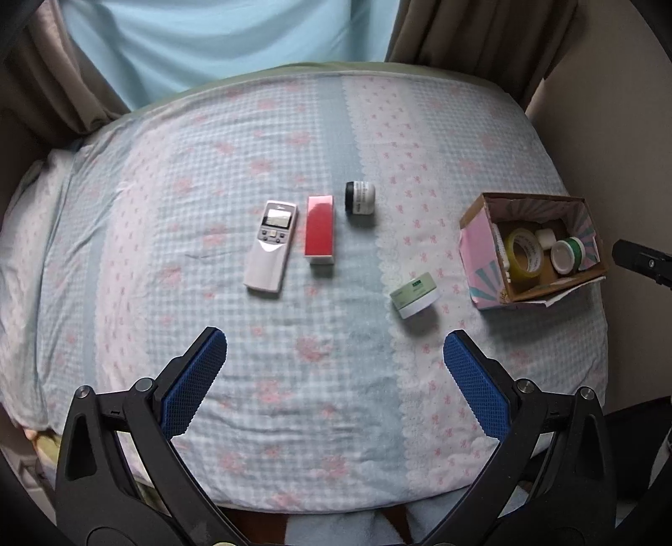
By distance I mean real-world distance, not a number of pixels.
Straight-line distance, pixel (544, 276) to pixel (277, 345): 53.7 cm.
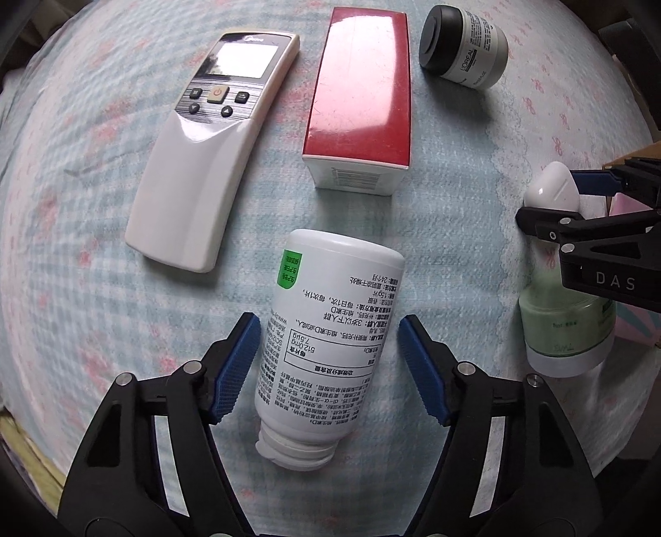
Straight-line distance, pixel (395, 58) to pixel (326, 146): 6.1 cm.
